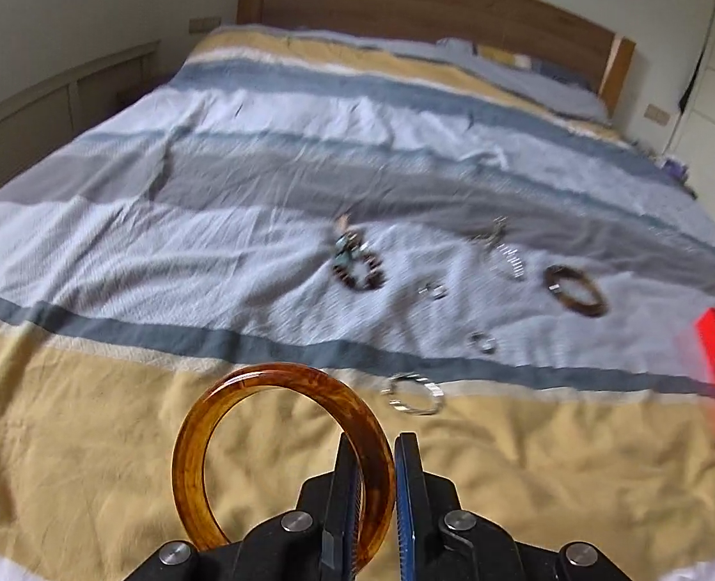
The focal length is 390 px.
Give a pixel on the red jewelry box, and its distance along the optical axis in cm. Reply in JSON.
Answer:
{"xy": [712, 349], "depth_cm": 32.5}

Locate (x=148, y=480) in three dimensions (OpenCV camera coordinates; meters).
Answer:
(-0.125, 0.107, 0.189)

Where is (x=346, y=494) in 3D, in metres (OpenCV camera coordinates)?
(-0.003, 0.048, 0.084)

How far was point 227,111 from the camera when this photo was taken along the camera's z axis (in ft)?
2.315

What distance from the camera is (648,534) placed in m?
0.175

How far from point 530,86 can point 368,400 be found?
156.4 cm

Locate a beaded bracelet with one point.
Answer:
(358, 272)

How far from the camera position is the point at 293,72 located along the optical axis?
3.422ft

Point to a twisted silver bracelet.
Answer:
(412,393)

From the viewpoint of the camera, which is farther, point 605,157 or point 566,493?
point 605,157

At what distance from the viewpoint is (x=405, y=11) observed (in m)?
1.402

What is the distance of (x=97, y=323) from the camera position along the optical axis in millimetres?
264

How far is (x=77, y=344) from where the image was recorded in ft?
0.807

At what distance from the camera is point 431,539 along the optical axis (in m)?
0.068

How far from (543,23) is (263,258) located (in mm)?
1814

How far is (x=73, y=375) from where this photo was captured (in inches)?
8.98

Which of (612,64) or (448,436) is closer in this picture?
(448,436)

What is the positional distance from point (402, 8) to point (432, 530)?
6.095ft

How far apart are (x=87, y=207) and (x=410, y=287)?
385 mm

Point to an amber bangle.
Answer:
[216,419]

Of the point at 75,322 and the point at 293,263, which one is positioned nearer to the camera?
the point at 75,322
